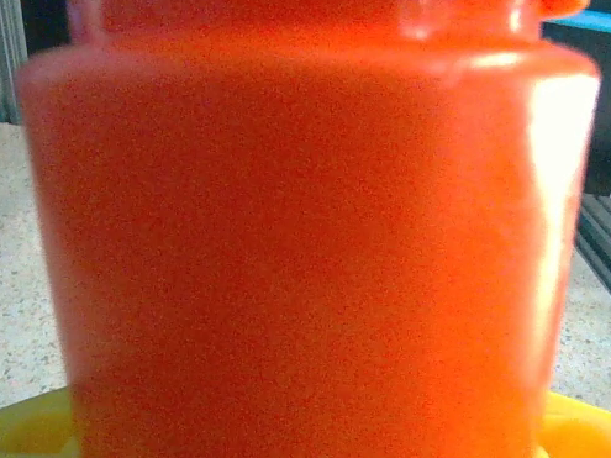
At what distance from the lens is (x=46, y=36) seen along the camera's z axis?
575 mm

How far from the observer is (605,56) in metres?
0.542

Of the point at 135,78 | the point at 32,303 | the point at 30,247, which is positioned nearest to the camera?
the point at 135,78

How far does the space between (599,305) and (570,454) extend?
427mm

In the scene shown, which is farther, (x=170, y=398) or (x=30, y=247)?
(x=30, y=247)

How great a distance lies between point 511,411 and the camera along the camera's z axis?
0.179 ft

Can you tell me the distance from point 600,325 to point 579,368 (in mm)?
71

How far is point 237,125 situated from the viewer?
1.71 inches

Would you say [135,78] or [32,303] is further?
[32,303]

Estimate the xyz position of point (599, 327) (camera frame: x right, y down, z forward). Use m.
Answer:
(0.245, 0.082, 0.403)

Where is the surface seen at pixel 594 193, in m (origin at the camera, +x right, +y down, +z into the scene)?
(0.379, -0.047, 0.630)

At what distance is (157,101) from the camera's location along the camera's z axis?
0.043 metres

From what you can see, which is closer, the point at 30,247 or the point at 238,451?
the point at 238,451

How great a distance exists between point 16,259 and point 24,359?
0.354 feet

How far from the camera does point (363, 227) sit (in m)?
0.046

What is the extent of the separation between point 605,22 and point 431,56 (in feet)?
2.010

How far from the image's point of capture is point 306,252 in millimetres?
46

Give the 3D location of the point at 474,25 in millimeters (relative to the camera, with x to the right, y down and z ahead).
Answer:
(17, -21, 48)

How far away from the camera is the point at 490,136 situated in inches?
1.81

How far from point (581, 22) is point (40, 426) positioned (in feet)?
2.057

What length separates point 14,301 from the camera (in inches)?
12.97

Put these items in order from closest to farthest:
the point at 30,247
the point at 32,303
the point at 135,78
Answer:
1. the point at 135,78
2. the point at 32,303
3. the point at 30,247
